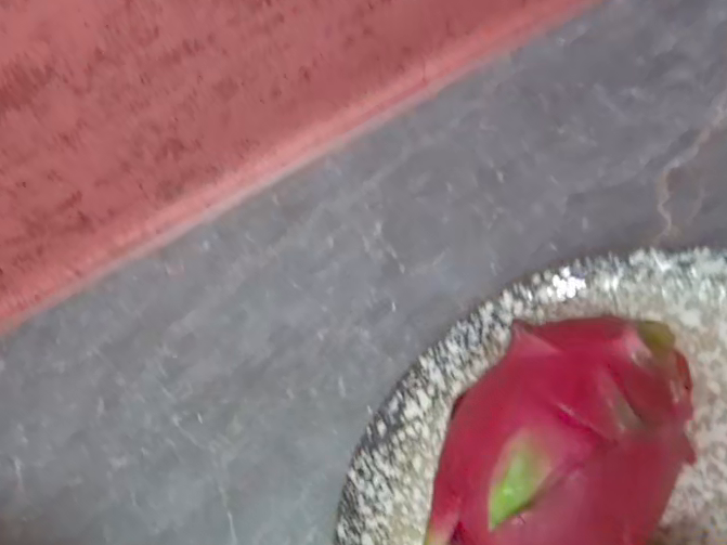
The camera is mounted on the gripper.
The 3D distance between pixel column 154, row 389 and pixel column 679, row 53 comes to 14.4 inches.
The 3D distance between pixel column 81, row 476 and pixel column 532, row 265 comes to 11.6 inches.
The 3D distance between pixel column 464, row 139 and pixel column 387, row 153 comes to 2.0 inches.
